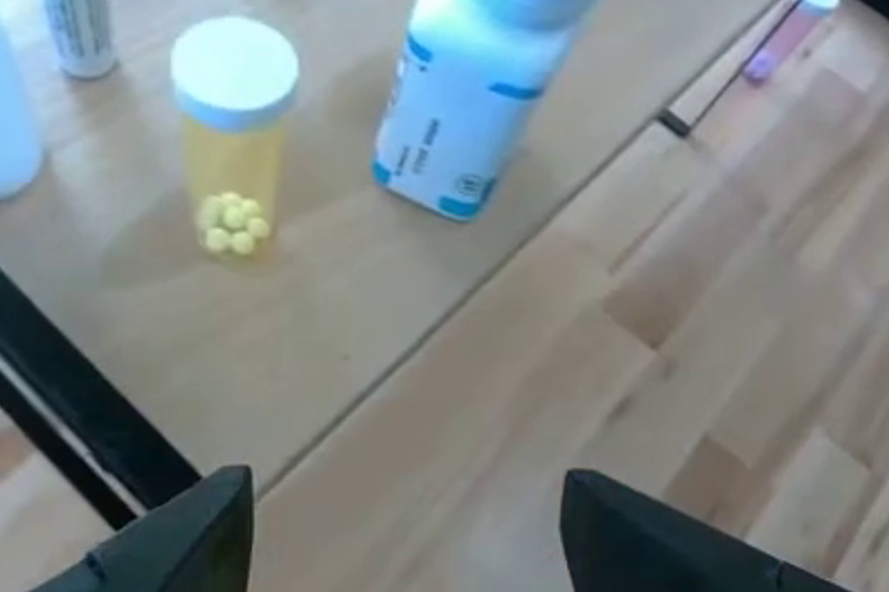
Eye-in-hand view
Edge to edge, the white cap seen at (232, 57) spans 2.6 cm.
